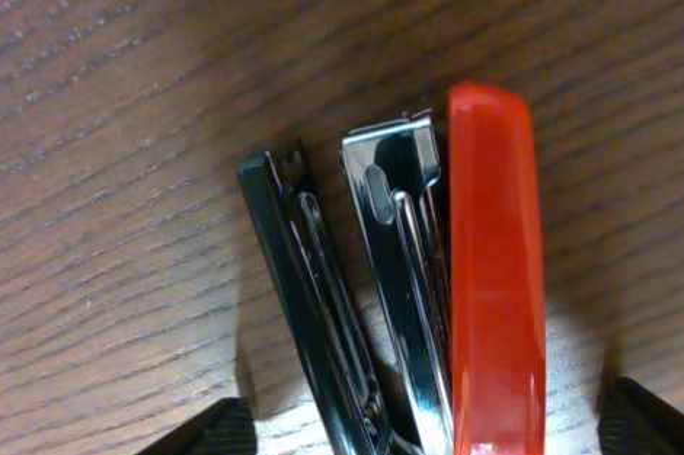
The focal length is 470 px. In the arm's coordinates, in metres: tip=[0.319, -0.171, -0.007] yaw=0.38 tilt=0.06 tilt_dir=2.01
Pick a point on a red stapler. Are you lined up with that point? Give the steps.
Red stapler: at (494, 262)
Spot straight below the gripper: (412, 432)
Offset right in the image ≈ 0.011 m
Offset up in the image ≈ 0.043 m
Image right, in the arm's axes = (cos(yaw), sin(yaw)) = (cos(0.38), sin(0.38)) = (0.929, 0.371)
Image up, in the arm's axes = (-sin(yaw), cos(yaw)) = (-0.371, 0.929)
Move = offset right × image right + offset up × image up = 0.011 × (0.929, 0.371) + 0.043 × (-0.371, 0.929) = (-0.006, 0.044) m
New position = tip + move = (0.319, -0.171) + (-0.006, 0.044) = (0.313, -0.127) m
Length of the move = √((-0.006)² + 0.044²) = 0.044 m
Lined up (within 0.02 m)? 0.044 ≥ 0.02, so no
